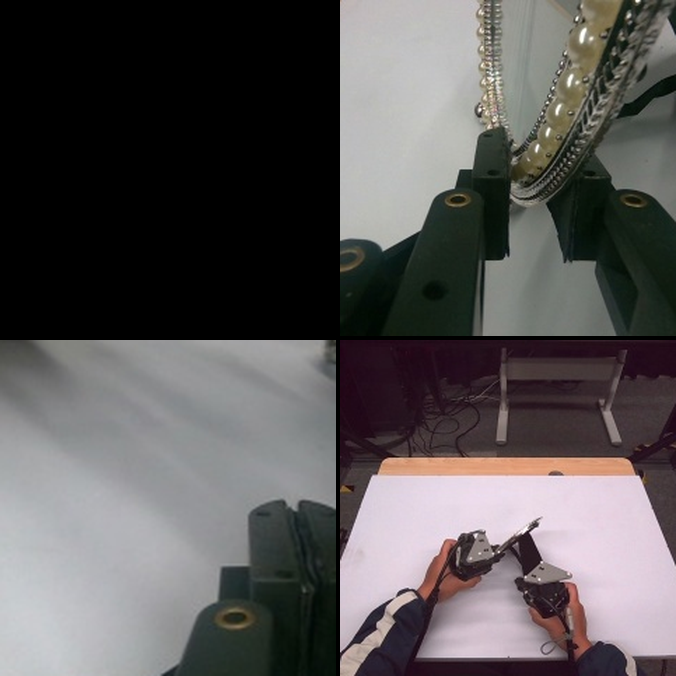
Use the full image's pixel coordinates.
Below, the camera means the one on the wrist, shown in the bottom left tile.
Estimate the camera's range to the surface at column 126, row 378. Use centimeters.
approx. 17.7 cm

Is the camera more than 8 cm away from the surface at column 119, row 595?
yep

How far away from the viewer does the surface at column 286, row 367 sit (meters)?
approx. 0.171 m

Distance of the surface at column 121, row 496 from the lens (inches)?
approx. 5.8 in

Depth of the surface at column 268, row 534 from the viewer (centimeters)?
approx. 8.3 cm

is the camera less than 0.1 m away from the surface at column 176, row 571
nope

